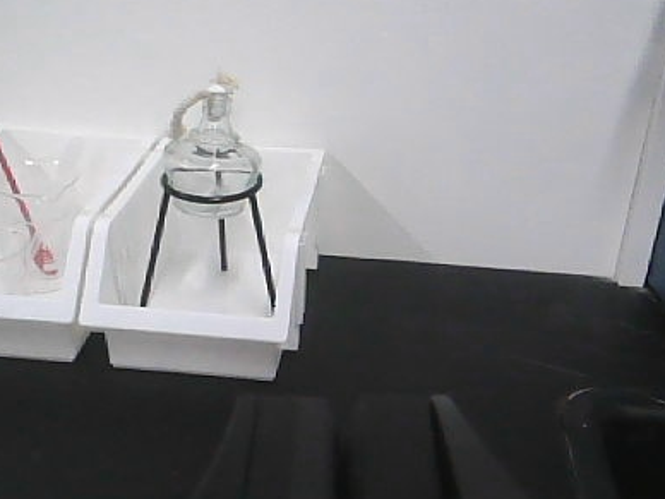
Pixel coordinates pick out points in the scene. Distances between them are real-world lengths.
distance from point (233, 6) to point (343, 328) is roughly 299 millimetres
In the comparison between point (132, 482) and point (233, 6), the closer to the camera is point (132, 482).
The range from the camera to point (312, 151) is 796 millimetres.
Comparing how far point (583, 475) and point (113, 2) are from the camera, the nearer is point (583, 475).
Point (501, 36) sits 739 millimetres from the camera.
